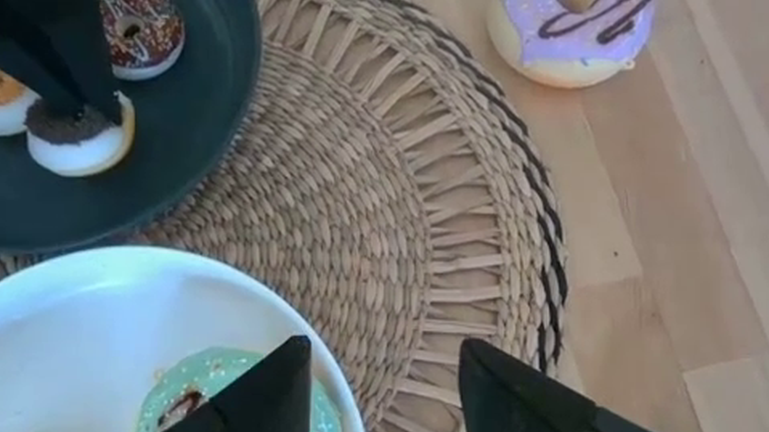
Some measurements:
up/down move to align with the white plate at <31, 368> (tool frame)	Down by 0.06 meters
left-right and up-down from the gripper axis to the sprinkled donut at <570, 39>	Right by 0.10 meters; up by 0.08 meters
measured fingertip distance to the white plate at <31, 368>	0.18 meters
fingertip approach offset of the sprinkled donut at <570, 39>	0.18 meters
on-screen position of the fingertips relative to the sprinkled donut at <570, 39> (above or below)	Below
